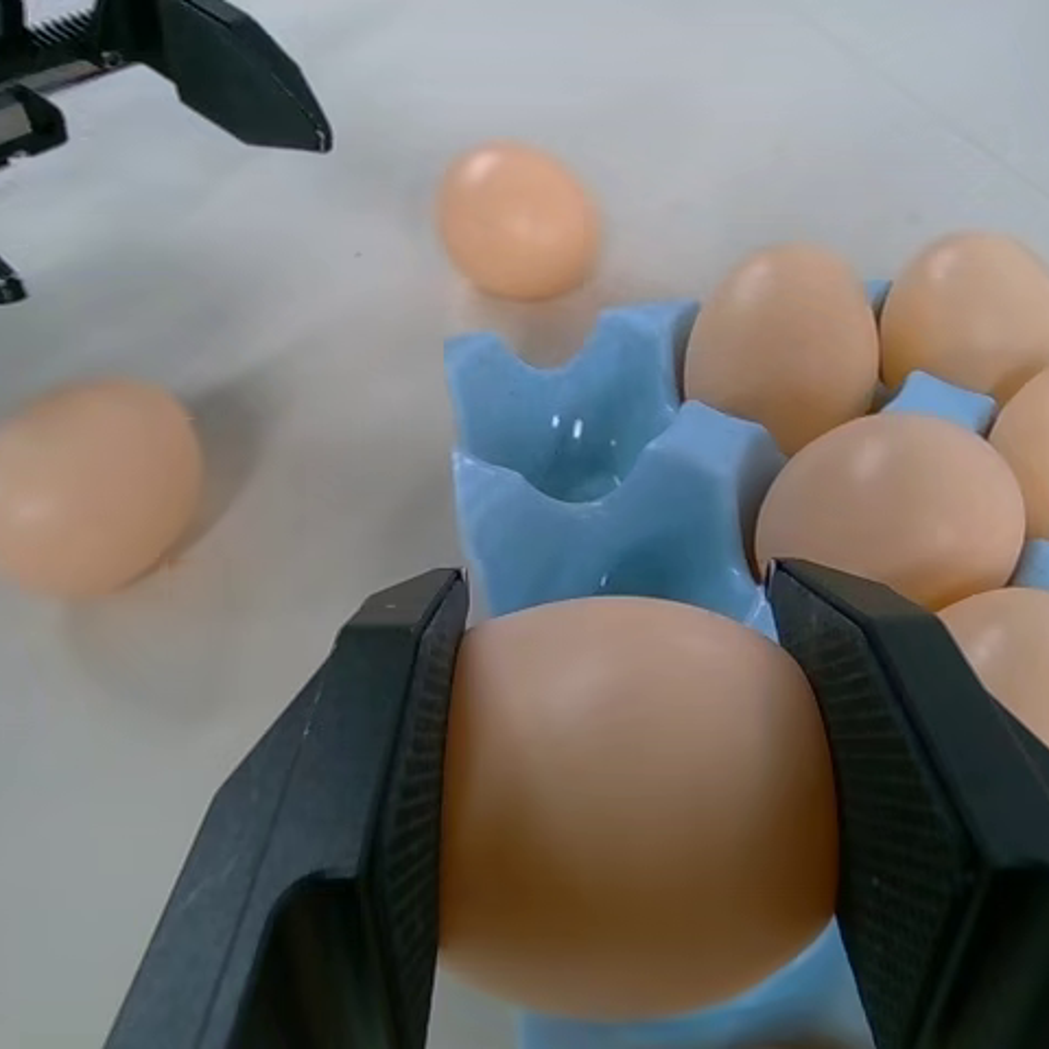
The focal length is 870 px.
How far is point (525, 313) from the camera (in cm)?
24.8
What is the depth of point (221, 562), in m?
0.200
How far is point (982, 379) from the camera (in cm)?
16.4
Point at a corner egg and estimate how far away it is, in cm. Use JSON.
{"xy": [639, 792], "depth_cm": 7.3}
